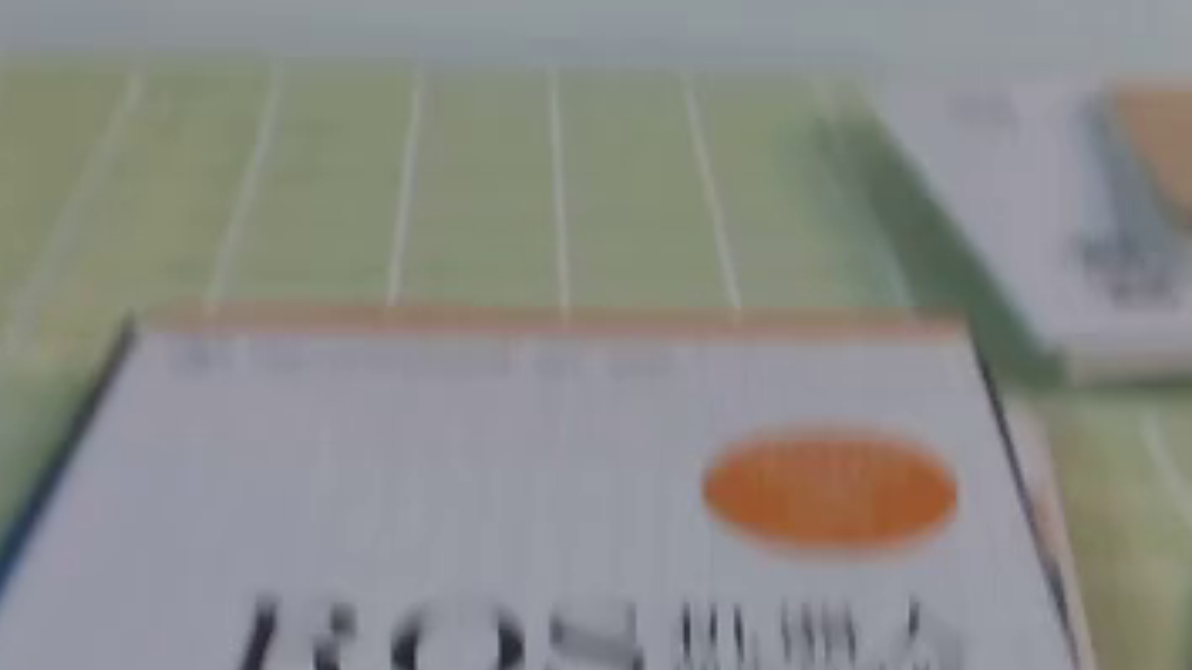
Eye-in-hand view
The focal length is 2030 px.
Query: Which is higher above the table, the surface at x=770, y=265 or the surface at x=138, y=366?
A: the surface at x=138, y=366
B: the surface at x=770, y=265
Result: A
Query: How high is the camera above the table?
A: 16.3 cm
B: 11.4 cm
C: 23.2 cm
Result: C
